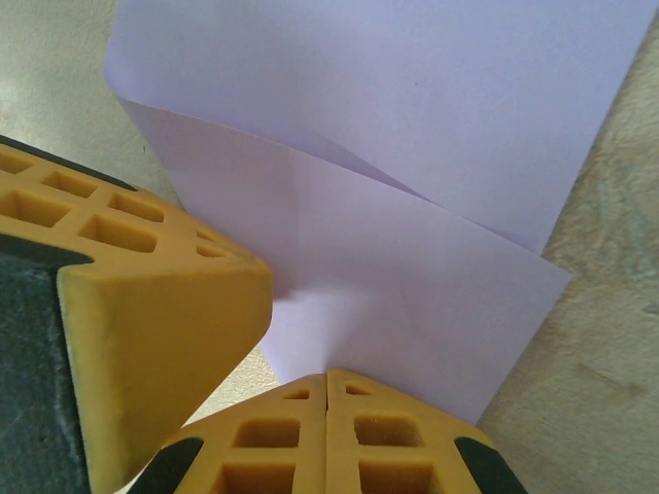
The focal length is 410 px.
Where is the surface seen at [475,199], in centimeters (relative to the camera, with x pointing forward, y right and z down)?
(6.5, 2.4, -0.7)

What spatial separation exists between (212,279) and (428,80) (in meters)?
0.05

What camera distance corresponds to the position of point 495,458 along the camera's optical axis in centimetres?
5.8

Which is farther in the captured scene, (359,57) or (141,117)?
(141,117)

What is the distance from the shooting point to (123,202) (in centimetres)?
8.0

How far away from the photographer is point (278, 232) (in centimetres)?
8.7

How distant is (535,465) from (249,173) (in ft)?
0.26

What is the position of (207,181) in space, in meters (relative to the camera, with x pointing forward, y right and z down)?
(0.094, -0.028, -0.015)

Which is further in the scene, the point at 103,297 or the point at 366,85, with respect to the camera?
the point at 366,85

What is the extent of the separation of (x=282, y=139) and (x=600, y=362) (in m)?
0.07

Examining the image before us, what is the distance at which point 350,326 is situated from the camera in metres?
0.09

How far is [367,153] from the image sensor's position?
0.238ft

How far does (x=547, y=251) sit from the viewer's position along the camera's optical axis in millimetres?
62

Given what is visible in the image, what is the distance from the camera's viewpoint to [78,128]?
11.9cm

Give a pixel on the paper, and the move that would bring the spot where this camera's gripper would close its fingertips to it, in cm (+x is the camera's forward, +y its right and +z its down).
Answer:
[412,103], offset (-2.8, 1.3, -5.7)

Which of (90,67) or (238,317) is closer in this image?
(238,317)

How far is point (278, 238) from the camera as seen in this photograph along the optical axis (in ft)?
0.29
